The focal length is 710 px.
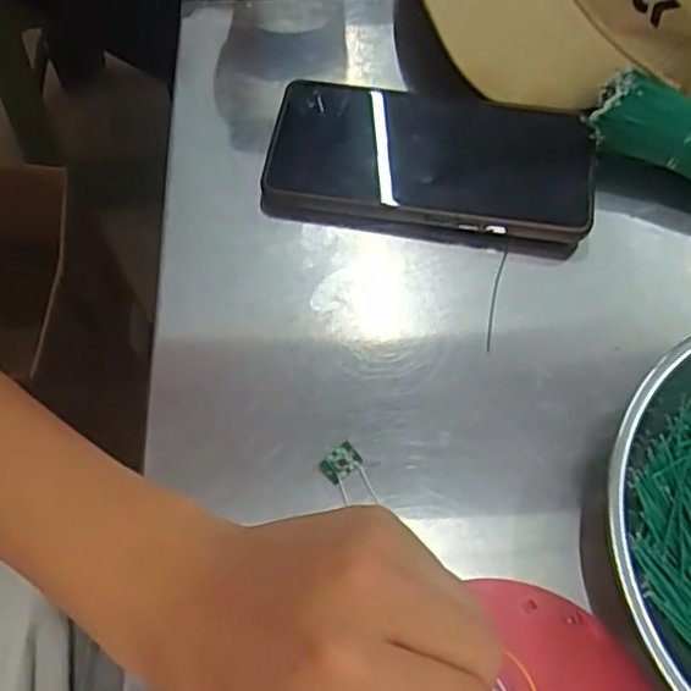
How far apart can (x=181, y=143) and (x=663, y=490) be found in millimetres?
291

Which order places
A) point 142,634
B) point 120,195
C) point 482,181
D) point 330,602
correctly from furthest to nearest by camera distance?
point 120,195 > point 482,181 > point 142,634 > point 330,602

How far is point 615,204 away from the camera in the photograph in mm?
384

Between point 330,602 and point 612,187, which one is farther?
point 612,187

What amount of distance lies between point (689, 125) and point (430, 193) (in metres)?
0.129

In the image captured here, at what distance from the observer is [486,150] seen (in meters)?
0.365

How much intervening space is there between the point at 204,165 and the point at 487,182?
0.487 feet

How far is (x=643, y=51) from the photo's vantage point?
380 mm

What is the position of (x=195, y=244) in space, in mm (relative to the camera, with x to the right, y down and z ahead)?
(-77, -52, 366)

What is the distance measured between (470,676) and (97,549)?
0.135 m

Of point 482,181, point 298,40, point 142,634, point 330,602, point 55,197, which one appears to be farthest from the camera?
point 55,197

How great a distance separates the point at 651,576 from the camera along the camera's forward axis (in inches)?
11.19

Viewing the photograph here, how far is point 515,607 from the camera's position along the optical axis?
0.927ft

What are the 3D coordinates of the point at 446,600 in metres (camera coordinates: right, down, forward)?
(0.033, 0.083, 0.232)

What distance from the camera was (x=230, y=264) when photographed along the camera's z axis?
0.358 meters

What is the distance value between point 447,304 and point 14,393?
0.195m

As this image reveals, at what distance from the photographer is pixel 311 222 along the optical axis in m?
0.367

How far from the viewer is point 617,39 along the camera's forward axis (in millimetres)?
382

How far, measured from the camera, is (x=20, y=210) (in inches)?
33.30

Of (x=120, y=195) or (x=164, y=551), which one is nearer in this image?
(x=164, y=551)

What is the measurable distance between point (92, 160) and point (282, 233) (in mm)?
913

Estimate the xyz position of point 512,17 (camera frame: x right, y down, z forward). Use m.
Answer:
(0.091, -0.179, 0.390)

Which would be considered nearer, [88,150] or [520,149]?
[520,149]
